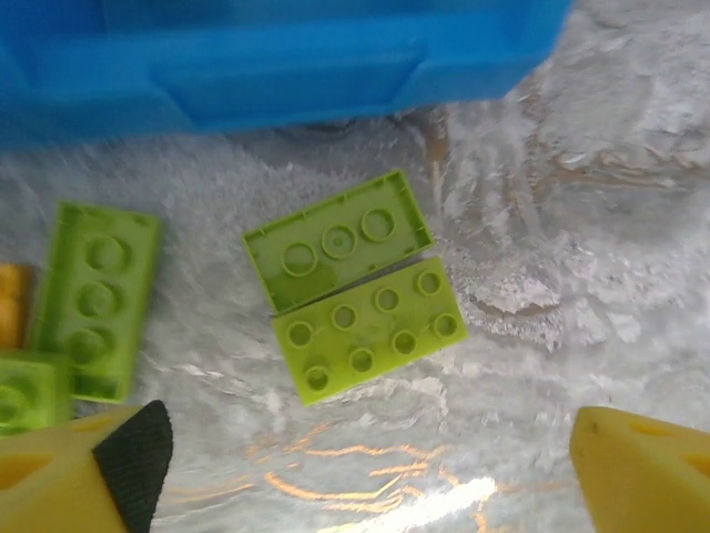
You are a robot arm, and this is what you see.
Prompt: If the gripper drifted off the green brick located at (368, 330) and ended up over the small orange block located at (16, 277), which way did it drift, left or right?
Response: left

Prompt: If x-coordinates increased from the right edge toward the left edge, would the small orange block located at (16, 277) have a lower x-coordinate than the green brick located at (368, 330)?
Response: no

